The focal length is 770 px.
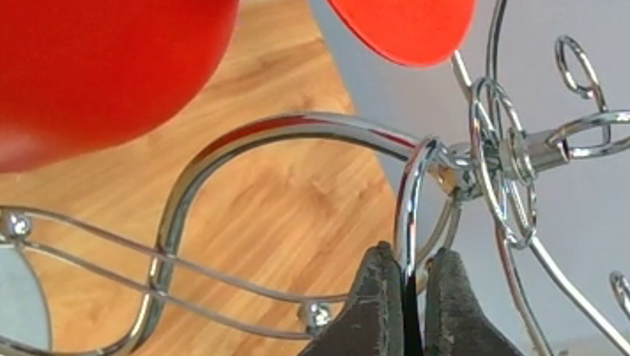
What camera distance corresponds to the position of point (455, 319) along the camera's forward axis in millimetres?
101

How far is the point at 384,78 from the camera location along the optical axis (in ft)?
2.963

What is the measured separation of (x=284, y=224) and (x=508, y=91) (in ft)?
1.061

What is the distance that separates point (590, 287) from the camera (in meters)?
0.898

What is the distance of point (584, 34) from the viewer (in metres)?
0.806

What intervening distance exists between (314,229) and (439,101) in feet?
0.805

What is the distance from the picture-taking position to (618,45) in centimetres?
79.5

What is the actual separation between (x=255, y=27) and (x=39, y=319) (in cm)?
40.9

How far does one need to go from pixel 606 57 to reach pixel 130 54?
70.9cm

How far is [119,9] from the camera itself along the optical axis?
0.201 meters

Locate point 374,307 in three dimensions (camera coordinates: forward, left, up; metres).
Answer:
(0.107, -0.009, -0.018)

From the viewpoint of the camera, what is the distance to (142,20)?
20.3 cm

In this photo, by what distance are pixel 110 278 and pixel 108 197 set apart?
0.190 feet

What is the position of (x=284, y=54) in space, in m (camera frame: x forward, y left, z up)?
(0.806, 0.029, 0.129)

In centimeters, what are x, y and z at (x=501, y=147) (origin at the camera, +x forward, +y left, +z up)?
(23.3, -5.8, 0.9)

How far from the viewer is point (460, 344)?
9.3 centimetres

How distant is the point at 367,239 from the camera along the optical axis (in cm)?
83.4

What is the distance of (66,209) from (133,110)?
0.318m
